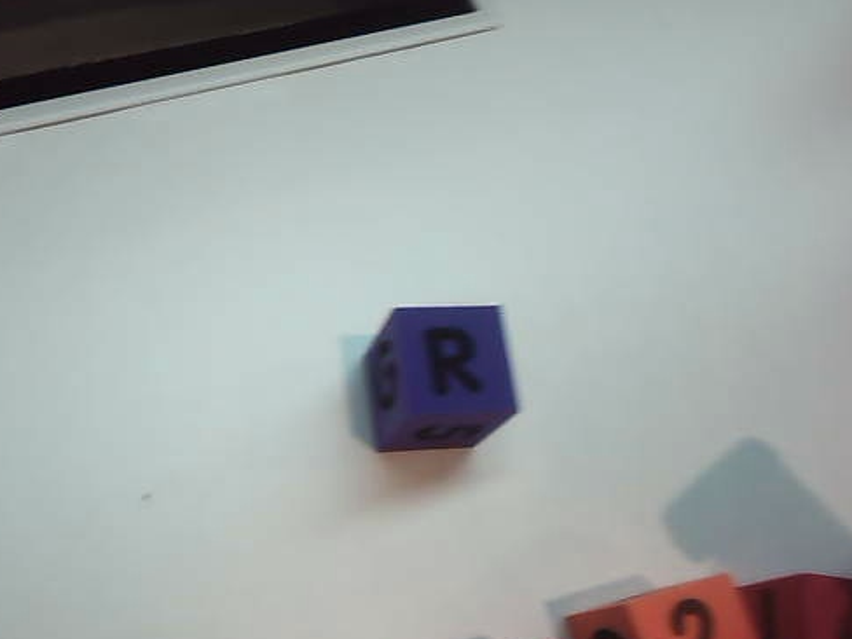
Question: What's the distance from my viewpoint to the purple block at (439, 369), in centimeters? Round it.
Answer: 33

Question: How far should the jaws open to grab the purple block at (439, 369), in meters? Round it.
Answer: 0.07

